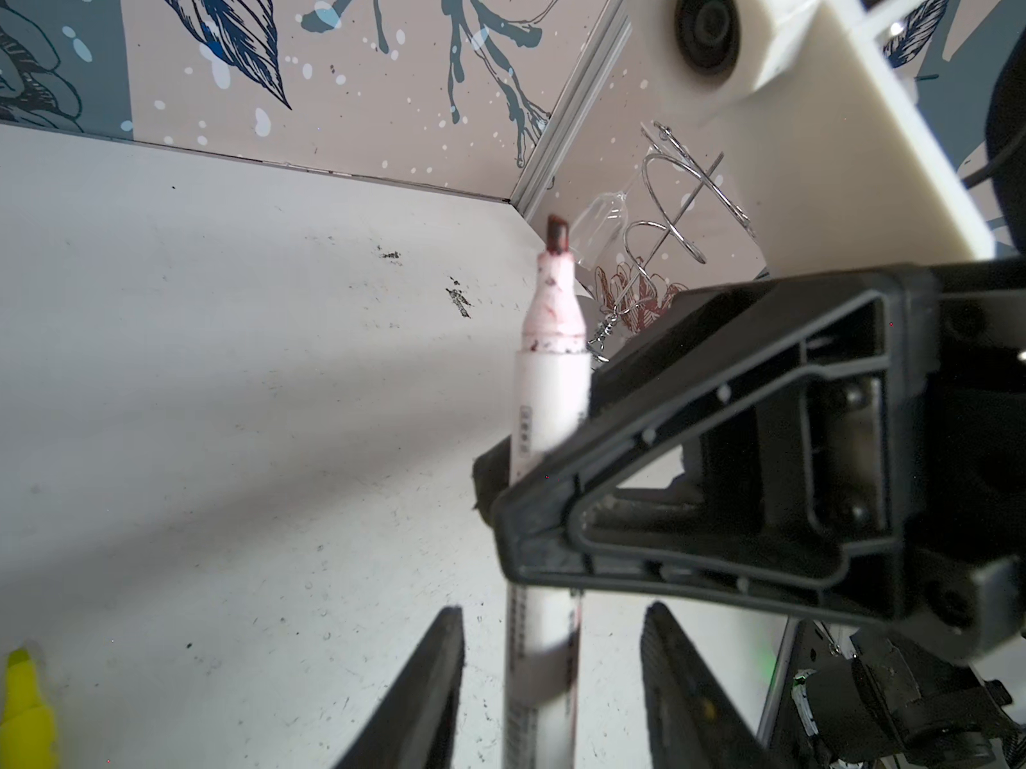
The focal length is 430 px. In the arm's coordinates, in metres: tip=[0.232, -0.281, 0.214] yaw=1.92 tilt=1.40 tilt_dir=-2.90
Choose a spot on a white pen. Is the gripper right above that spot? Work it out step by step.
White pen: at (552, 399)
Where the gripper would land: (547, 625)
Error right in the picture: about -0.022 m
Error up in the picture: about 0.019 m
Picture right, in the arm's axes = (cos(yaw), sin(yaw)) = (cos(1.92), sin(1.92)) = (-0.342, 0.940)
Picture up, in the arm's axes = (-sin(yaw), cos(yaw)) = (-0.940, -0.342)
Move = error right * picture right + error up * picture up = -0.022 * (-0.342, 0.940) + 0.019 * (-0.940, -0.342) = (-0.010, -0.027) m
New position = tip + move = (0.232, -0.281) + (-0.010, -0.027) = (0.222, -0.308) m
Distance to move = sqrt((-0.010)^2 + (-0.027)^2) = 0.029 m
Lined up (within 0.02 m)? 0.029 >= 0.02, so no
